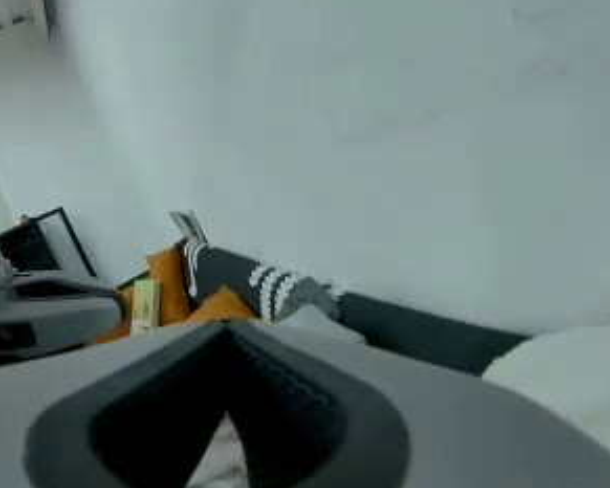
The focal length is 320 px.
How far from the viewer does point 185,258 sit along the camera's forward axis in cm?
131.3

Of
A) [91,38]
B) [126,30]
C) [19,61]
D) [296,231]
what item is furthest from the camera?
[19,61]

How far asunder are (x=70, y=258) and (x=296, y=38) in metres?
2.906

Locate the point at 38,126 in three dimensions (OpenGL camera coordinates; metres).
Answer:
(-2.455, 1.007, -2.151)

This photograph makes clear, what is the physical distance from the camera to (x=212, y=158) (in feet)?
2.669

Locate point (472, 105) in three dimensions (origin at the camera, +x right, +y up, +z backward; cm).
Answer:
(18.0, 13.4, -30.2)

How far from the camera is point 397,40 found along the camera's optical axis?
0.313 metres

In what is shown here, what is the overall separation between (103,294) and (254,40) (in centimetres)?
45.9

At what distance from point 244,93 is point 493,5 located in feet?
1.496

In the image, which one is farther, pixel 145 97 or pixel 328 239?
pixel 145 97

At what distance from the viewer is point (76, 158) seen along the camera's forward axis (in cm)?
241.4

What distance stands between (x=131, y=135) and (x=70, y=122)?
164.9 cm

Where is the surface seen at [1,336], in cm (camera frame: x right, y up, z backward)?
(-20.5, -7.8, -16.3)

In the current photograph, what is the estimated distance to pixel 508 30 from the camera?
0.234 meters

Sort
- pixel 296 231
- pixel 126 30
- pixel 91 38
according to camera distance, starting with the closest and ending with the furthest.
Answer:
pixel 296 231, pixel 126 30, pixel 91 38

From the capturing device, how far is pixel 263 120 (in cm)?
56.8

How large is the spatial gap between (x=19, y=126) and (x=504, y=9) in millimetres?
3438

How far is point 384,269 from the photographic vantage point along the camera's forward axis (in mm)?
542

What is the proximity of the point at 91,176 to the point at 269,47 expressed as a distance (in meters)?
2.876

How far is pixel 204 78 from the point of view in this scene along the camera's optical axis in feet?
2.075

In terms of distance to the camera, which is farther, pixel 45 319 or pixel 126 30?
pixel 126 30

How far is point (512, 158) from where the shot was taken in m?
0.304
